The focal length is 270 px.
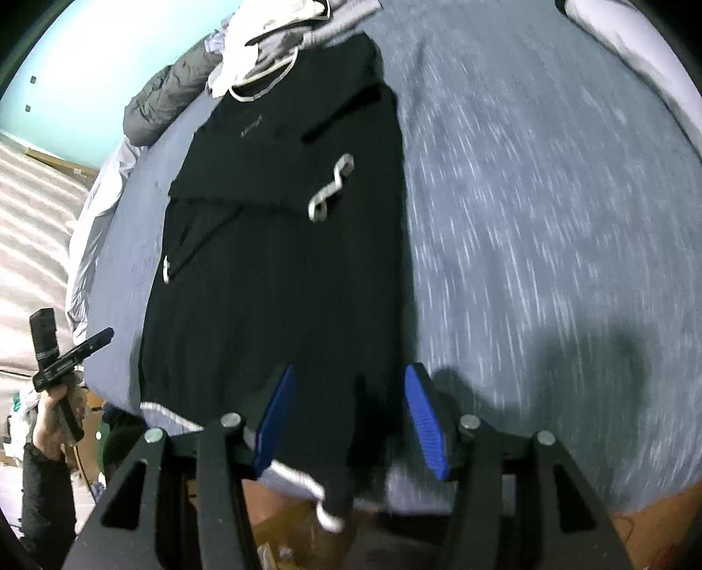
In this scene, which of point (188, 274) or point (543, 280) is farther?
point (188, 274)

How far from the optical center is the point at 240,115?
0.365 meters

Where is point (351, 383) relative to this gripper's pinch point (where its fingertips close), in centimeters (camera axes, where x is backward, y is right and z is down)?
(-2.6, 0.0, 1.2)

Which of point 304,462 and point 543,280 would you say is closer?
point 543,280

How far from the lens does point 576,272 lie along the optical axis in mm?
109

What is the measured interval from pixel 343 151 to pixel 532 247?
0.168 metres

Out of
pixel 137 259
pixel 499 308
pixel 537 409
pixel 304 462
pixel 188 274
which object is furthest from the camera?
pixel 137 259

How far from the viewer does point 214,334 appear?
0.242 meters

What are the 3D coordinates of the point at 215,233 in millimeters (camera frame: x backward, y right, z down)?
(-290, -163, -83)

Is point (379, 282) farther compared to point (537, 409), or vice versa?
point (379, 282)

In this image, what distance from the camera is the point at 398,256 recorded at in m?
0.164

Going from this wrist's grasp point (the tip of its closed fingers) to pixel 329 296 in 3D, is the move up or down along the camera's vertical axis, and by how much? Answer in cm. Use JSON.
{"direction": "up", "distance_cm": 4.0}

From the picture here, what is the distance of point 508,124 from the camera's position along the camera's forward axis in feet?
0.489

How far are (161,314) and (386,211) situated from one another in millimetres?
339

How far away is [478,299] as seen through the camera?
0.135m

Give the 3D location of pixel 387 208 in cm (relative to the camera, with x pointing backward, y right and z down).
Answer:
(-17.7, 2.5, -6.4)

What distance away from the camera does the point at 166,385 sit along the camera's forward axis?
269 millimetres

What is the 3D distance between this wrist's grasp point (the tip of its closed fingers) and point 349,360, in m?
0.033

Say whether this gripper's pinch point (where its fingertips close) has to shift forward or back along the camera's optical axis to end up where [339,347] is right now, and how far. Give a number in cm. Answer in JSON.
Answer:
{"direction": "forward", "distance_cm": 3.8}

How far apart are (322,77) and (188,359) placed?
38.6 centimetres

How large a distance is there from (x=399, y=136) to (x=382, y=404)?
20.6cm

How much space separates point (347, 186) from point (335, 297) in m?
0.088

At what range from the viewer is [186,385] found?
0.247 m

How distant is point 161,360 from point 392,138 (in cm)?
36.6

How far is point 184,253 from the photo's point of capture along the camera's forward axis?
326mm

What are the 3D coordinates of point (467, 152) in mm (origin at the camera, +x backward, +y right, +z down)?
(-162, 85, -108)

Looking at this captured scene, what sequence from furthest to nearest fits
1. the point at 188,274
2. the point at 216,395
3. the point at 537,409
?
1. the point at 188,274
2. the point at 216,395
3. the point at 537,409
